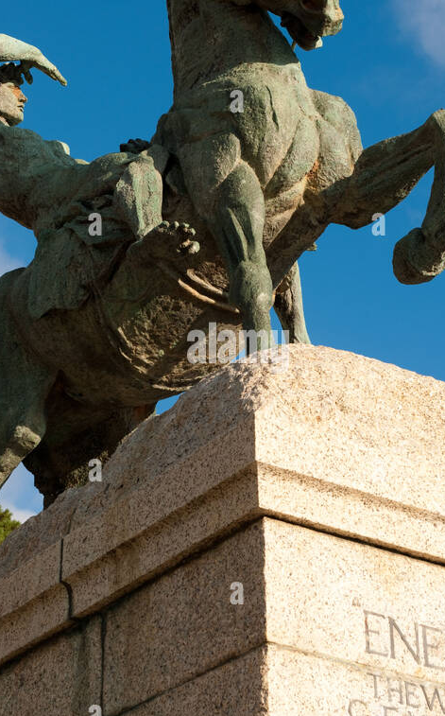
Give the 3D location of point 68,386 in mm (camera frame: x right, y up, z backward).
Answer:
(-804, -148, -7426)

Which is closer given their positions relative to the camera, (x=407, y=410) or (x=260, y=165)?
(x=407, y=410)

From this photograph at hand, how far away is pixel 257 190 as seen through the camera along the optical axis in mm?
6503

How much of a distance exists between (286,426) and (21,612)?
1.56 meters

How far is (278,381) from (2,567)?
173cm

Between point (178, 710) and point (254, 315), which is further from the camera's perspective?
point (254, 315)

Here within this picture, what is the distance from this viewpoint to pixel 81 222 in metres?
7.13

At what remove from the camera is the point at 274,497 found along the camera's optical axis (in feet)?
14.1

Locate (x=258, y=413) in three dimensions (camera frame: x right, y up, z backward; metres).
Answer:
(0.11, -0.17, -4.37)

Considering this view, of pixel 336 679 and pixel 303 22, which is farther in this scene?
pixel 303 22

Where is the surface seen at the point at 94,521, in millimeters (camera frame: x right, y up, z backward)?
(-457, -585, -5079)

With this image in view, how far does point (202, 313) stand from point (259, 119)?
96 cm

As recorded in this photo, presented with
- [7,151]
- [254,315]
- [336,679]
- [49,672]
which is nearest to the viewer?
[336,679]

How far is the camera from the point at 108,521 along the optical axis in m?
4.99

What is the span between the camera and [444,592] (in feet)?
15.1

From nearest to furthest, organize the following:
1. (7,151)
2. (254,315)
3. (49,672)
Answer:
(49,672) → (254,315) → (7,151)

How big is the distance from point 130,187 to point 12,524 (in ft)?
56.7

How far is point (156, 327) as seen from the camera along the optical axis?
6.92 meters

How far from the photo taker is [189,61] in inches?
282

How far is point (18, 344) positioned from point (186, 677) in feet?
10.9

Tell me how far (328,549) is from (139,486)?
2.57ft

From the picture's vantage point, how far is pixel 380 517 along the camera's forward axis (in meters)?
4.53

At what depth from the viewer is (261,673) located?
4.04m
